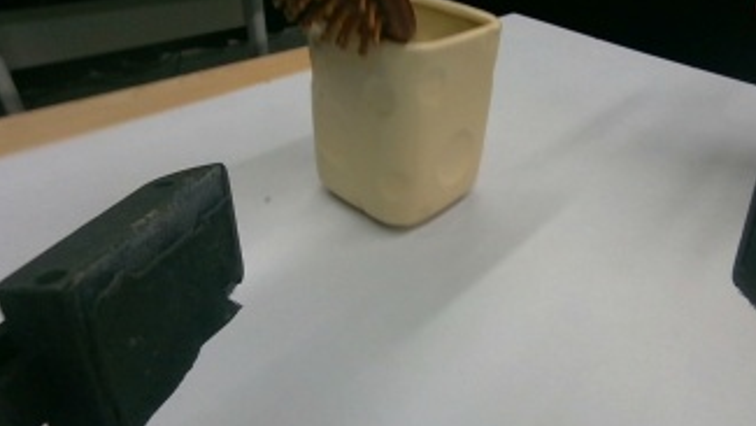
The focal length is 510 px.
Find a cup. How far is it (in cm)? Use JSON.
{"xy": [401, 96], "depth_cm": 23.9}
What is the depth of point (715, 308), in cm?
27.0
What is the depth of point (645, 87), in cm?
52.7
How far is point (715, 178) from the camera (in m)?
0.387
